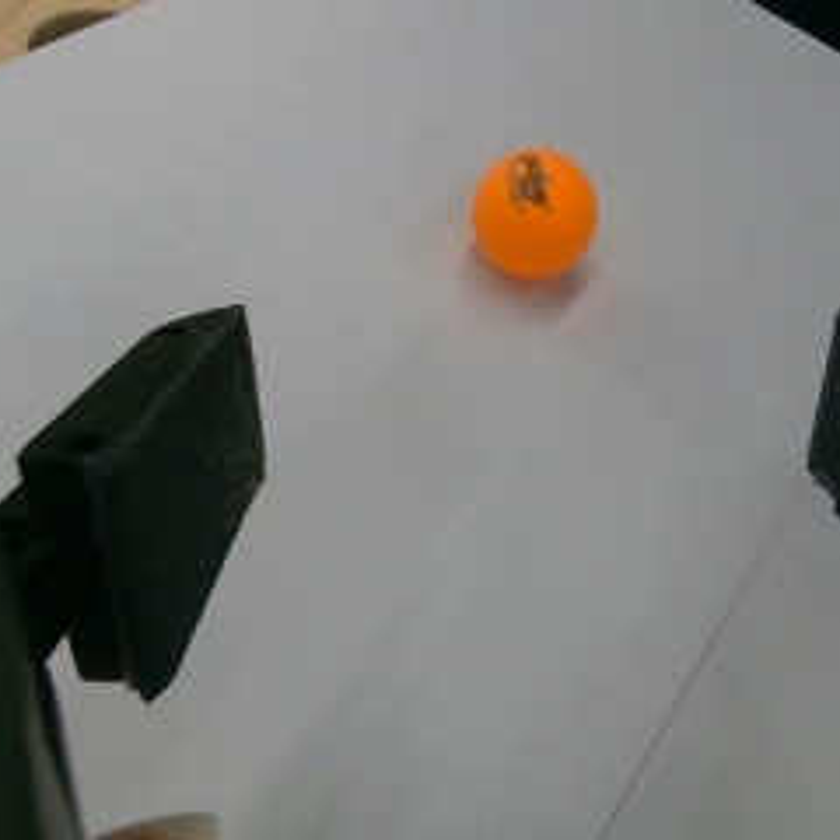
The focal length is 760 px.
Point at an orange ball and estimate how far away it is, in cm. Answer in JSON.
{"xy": [533, 197], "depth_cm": 22.7}
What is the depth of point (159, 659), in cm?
7.9
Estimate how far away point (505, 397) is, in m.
0.232
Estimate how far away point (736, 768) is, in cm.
18.8
